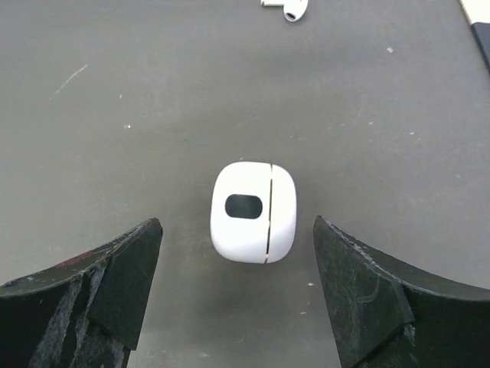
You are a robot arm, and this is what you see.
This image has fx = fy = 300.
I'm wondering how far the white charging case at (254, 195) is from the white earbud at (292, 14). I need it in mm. 138 millimetres
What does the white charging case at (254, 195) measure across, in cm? 4.3 centimetres
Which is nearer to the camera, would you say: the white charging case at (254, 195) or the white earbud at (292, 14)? The white charging case
